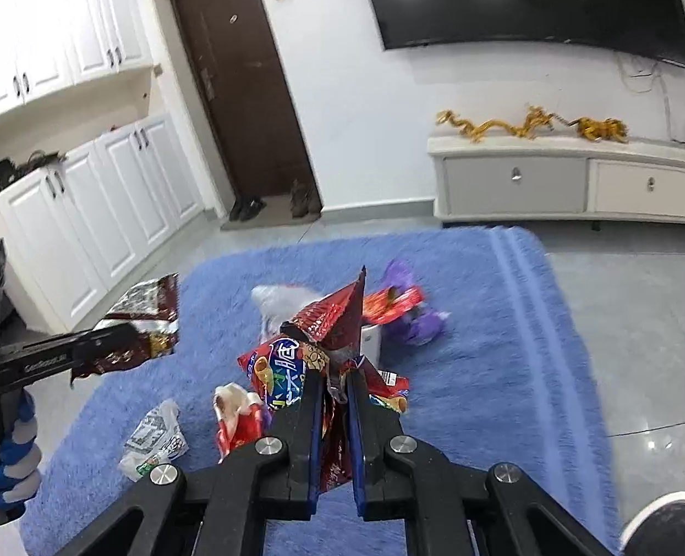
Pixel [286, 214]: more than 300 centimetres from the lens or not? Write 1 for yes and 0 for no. 0
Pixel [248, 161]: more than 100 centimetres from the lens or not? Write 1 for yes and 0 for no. 1
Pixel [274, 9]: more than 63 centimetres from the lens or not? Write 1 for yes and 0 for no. 1
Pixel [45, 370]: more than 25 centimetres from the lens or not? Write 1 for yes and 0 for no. 0
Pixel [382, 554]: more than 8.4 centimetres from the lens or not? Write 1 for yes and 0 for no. 1
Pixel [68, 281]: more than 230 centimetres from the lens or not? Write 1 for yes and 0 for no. 0
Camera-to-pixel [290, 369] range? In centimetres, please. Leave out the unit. 12.6
